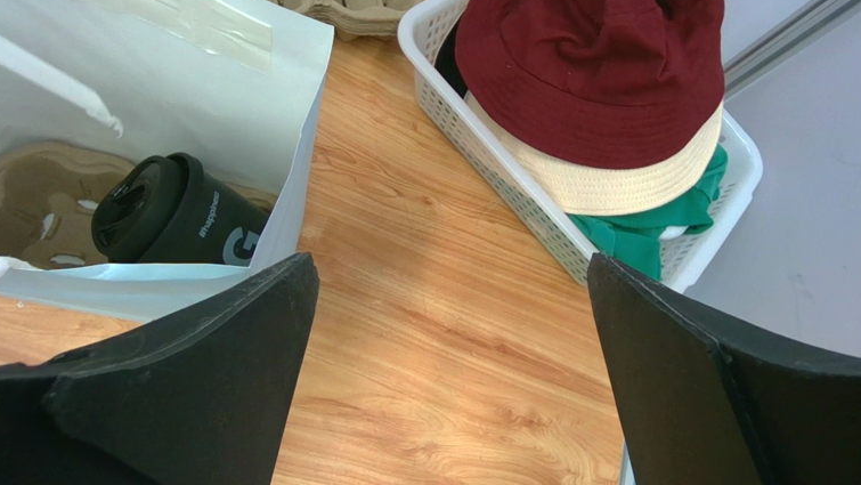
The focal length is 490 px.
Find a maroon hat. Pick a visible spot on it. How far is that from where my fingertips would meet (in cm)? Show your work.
Where the fingertips would meet: at (453, 266), depth ≈ 14.9 cm
Maroon hat: at (587, 45), depth ≈ 37.3 cm
Ahead = object depth - fingertip depth = 37.3 - 14.9 = 22.4 cm
Right of the fingertips ≈ 10.1 cm
Down from the fingertips ≈ -14.1 cm
Straight-line distance = sqrt(ahead^2 + right^2 + down^2) = sqrt(22.4^2 + 10.1^2 + (-14.1)^2) = 28.3 cm
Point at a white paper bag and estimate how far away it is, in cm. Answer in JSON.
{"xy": [149, 63], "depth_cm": 26.5}
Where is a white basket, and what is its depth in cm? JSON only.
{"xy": [429, 19], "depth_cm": 45.0}
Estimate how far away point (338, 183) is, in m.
0.47
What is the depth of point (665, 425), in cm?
9.7
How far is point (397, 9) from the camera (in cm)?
51.7
